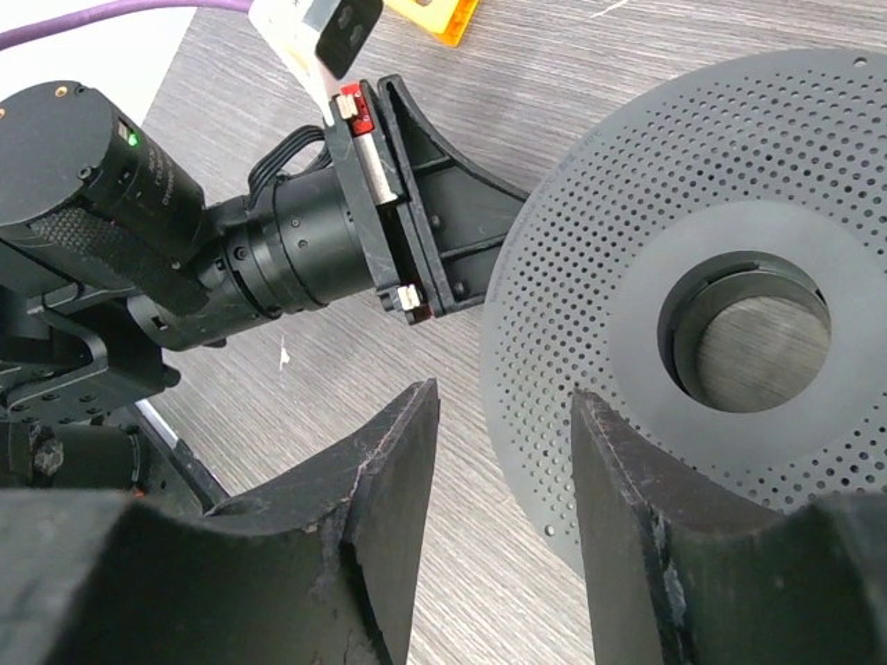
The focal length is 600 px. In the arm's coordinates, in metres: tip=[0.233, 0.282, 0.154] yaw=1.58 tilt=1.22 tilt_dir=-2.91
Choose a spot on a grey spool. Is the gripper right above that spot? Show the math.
Grey spool: pixel (835, 173)
Where the gripper would land: (610, 432)
Offset right in the image: about 0.081 m
Offset up in the image: about 0.078 m
Image right, in the arm's axes = (cos(yaw), sin(yaw)) = (cos(1.58), sin(1.58)) = (-0.009, 1.000)
Image up, in the arm's axes = (-sin(yaw), cos(yaw)) = (-1.000, -0.009)
Move = offset right * image right + offset up * image up = 0.081 * (-0.009, 1.000) + 0.078 * (-1.000, -0.009) = (-0.079, 0.080) m
Goal = tip + move = (0.233, 0.282) + (-0.079, 0.080) = (0.154, 0.362) m
Length of the move = sqrt((-0.079)^2 + 0.080^2) = 0.112 m
Lined up (within 0.02 m)? 0.112 >= 0.02, so no
